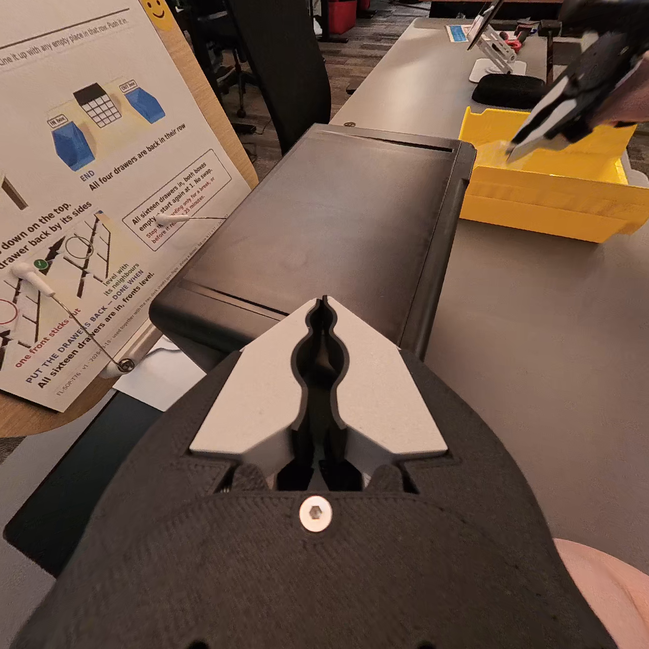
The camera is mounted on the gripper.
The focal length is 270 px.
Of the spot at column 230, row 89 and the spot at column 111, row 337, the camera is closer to the spot at column 111, row 337.
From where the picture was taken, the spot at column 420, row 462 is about 0.062 m away.
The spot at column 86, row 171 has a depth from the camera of 0.204 m.
